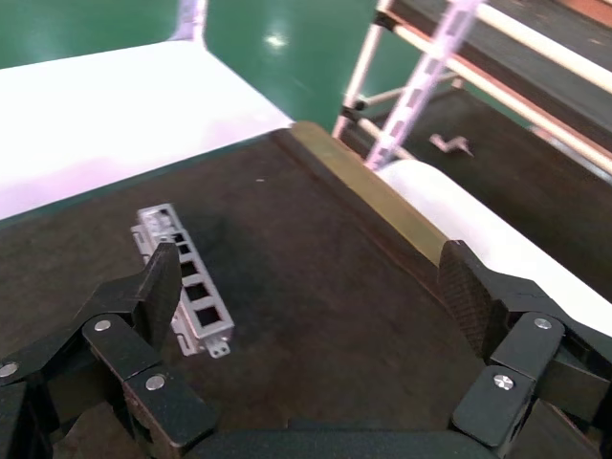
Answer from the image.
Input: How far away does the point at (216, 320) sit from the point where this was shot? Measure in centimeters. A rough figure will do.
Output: 29 centimeters
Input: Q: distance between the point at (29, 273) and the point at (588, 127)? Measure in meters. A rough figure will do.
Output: 0.91 meters
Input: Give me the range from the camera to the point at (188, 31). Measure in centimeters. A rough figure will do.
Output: 80 centimeters
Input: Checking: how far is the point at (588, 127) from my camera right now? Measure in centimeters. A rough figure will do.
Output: 80 centimeters
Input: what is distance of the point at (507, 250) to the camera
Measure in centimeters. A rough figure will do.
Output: 51 centimeters
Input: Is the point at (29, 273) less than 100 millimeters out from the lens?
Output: nope
